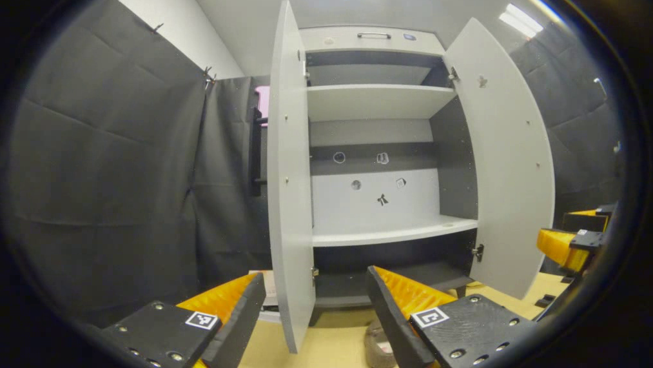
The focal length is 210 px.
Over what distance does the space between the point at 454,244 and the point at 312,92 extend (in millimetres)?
781

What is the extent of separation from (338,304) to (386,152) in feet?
2.091

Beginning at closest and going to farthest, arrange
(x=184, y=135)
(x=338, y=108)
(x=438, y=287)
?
(x=438, y=287), (x=338, y=108), (x=184, y=135)

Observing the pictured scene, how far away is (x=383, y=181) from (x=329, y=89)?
430 millimetres

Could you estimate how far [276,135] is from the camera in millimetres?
262

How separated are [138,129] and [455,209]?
1377 mm

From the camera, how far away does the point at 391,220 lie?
2.542 feet

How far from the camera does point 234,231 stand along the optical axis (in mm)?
1045

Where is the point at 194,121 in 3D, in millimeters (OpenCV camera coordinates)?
(-831, -442, 1051)

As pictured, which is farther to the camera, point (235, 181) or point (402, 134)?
point (235, 181)

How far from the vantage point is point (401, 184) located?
2.533 feet

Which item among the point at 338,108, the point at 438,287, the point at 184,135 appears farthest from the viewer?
the point at 184,135

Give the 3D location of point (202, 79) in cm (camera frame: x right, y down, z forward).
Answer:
(-88.0, -83.8, 109.7)

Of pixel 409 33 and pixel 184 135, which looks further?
pixel 184 135

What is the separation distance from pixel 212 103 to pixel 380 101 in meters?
1.082

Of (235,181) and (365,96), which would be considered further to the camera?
(235,181)

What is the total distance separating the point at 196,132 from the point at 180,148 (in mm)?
215

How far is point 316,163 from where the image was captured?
2.546 feet

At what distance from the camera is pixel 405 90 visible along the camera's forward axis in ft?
1.798

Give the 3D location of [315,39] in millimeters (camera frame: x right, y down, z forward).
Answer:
(-24, -561, 547)

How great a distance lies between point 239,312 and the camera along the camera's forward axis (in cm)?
9.4

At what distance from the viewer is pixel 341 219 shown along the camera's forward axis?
0.777 metres

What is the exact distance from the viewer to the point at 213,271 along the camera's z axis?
993 millimetres
